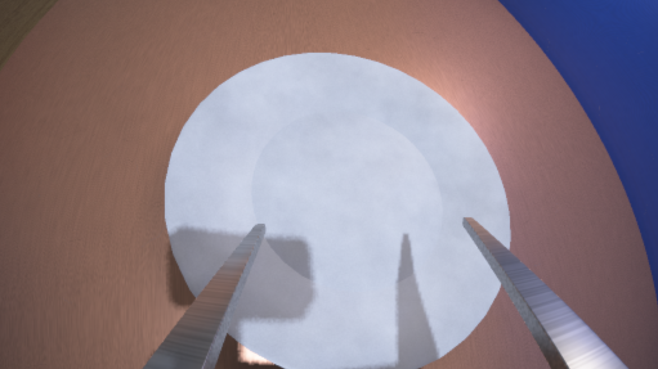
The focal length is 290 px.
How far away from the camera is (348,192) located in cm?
19.0

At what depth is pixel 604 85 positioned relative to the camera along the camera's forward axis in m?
0.329

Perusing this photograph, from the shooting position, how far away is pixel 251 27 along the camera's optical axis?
26.0 cm

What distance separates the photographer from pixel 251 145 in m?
0.188

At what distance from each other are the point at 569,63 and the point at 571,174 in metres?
0.325

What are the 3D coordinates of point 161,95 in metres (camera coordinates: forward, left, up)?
(0.199, 0.138, 0.070)

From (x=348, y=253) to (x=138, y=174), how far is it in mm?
150

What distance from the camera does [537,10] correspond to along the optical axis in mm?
445

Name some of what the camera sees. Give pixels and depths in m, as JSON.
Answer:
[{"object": "plate", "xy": [338, 214], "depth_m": 0.182}]

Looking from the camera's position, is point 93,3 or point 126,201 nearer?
point 126,201

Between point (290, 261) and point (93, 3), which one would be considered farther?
point (93, 3)

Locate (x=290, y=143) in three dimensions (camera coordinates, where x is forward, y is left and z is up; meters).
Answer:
(0.199, 0.027, 0.029)

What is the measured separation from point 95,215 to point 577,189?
47.4cm

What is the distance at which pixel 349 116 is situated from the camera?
22.2 centimetres

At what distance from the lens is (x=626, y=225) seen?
261 millimetres

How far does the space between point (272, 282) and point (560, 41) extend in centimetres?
67.6

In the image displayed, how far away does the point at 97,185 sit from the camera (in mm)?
155

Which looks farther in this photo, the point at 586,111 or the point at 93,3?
the point at 586,111
